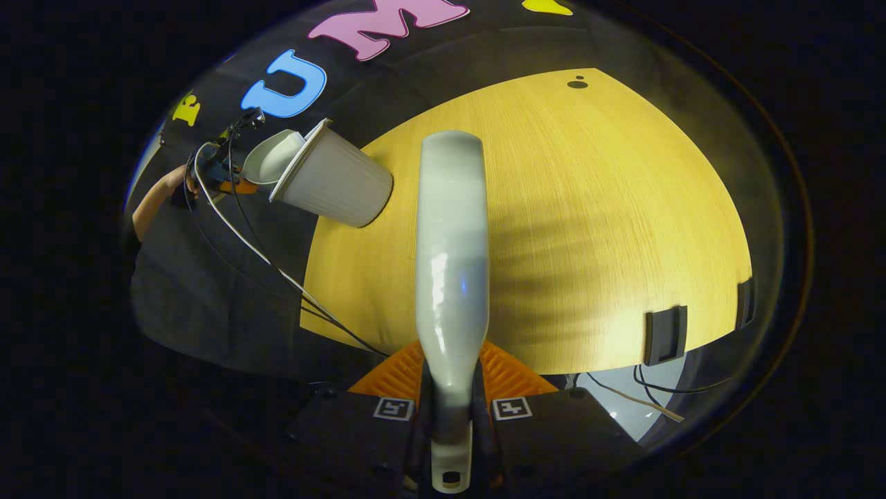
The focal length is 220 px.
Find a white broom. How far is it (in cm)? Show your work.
Location: (451, 264)
Endpoints: (415, 312), (489, 312)
Size in the image = 489 - 415 = 74 px
Physical size ≈ 3.4 cm
Distance from the camera = focal length * physical size / size in the image = 220 * 3.4 / 74 = 10.1 cm
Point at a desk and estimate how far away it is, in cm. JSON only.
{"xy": [610, 229], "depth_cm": 23.6}
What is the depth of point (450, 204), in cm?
9.6
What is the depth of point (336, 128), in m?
0.620
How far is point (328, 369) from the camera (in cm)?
81.3
